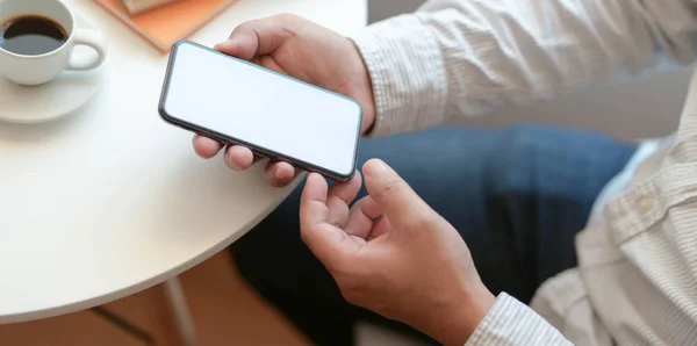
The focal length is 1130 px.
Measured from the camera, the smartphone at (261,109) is 78.6 cm away.
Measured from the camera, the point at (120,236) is 75.9 cm away.
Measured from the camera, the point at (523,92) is 92.0 cm away.
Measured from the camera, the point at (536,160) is 95.9 cm away.
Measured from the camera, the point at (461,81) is 89.4 cm away.
